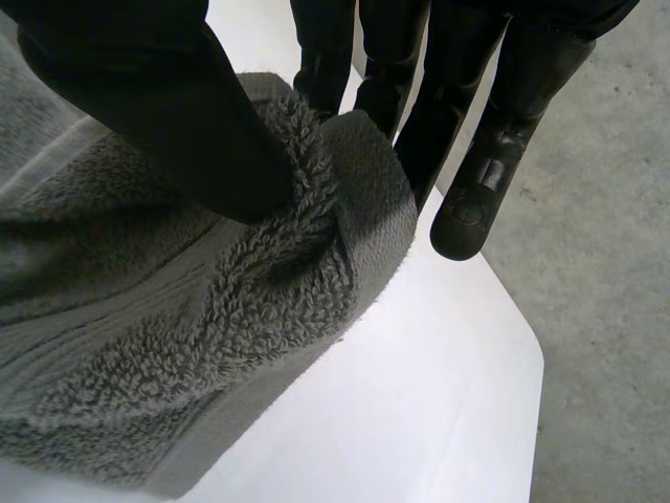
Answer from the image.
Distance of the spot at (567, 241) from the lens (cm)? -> 59.9cm.
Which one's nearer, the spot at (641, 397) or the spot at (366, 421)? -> The spot at (366, 421).
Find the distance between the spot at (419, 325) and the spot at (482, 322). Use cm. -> 16.2cm.
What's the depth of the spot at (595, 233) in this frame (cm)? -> 57.8cm.
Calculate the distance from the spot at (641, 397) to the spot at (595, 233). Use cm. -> 27.4cm.
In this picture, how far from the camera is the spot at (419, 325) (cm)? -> 41.0cm.
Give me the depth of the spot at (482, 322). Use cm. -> 53.0cm.
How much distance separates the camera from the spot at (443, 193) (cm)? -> 66.0cm.
